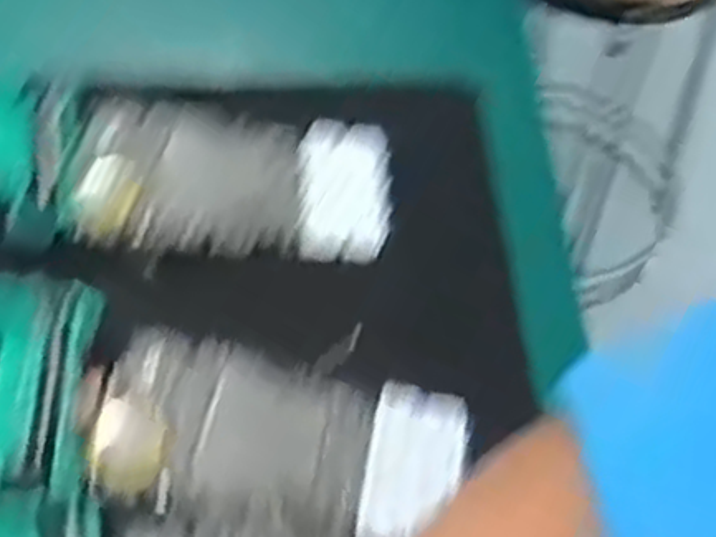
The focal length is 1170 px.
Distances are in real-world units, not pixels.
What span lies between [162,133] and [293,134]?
0.188 feet

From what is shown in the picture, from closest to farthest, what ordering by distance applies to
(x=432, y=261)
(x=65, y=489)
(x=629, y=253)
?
1. (x=65, y=489)
2. (x=432, y=261)
3. (x=629, y=253)

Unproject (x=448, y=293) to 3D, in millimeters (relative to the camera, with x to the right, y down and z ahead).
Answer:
(54, 15, 700)

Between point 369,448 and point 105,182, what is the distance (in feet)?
0.515

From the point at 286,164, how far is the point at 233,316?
21.4cm

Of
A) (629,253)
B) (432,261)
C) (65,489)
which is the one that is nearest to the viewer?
(65,489)

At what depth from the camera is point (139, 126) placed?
508 mm

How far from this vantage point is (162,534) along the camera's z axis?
15.23 inches

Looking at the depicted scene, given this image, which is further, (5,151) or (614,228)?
(614,228)

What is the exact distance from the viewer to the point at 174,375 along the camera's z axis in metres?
0.430

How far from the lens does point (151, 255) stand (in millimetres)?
482

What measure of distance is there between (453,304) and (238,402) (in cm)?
30.0

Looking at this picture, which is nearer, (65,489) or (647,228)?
(65,489)

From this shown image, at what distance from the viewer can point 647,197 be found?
155.2 centimetres

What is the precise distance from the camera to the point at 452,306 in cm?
70.2

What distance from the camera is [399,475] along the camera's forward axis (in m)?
0.414

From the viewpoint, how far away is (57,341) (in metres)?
0.413

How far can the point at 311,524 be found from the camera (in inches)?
15.57

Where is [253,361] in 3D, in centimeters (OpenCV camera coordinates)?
(-3.8, 3.4, 43.6)

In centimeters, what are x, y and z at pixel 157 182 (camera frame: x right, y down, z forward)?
(-8.2, -3.5, 49.0)

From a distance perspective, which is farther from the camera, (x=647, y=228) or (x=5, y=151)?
(x=647, y=228)

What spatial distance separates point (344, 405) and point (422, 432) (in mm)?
30
